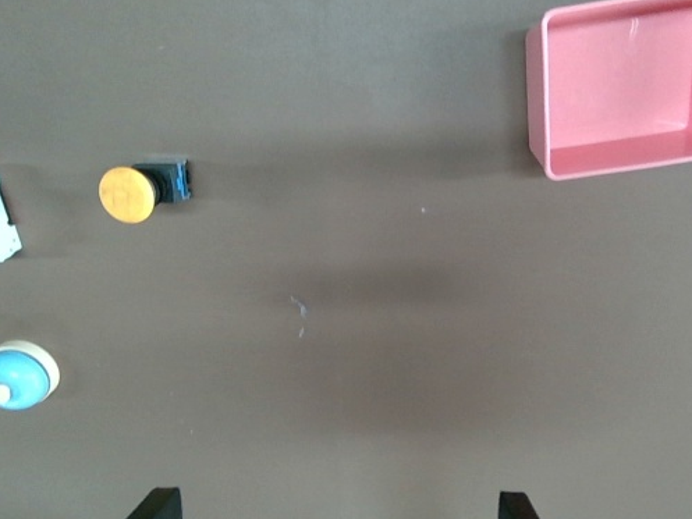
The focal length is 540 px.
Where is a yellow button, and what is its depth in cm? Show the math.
Position in the image: (128, 195)
Edges: (100, 181), (154, 208)
Size in the image = √((154 - 100)² + (208 - 181)²) = 60 px
Real size ≈ 4.0 cm
Distance from the camera = focal length · real size / size in the image = 540 · 4.0 / 60 = 36.0 cm
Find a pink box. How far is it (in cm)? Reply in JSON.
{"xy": [645, 81], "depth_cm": 41.9}
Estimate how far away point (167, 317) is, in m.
0.50
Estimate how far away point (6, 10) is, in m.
0.39
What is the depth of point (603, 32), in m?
0.40
